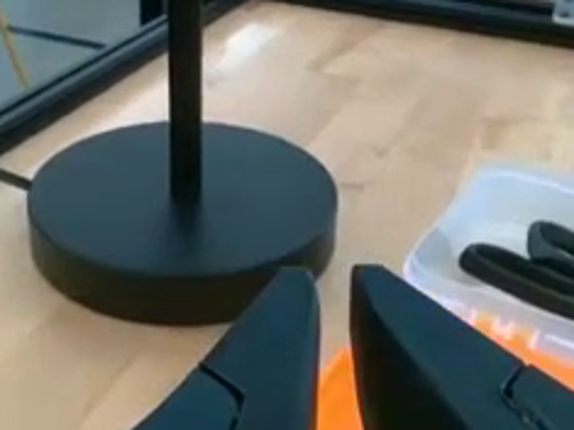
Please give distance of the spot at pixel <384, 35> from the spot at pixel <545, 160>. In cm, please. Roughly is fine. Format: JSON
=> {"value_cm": 23}
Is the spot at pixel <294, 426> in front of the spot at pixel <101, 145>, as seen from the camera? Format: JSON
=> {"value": true}
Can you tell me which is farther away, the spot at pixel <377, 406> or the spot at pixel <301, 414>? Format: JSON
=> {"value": "spot at pixel <377, 406>"}
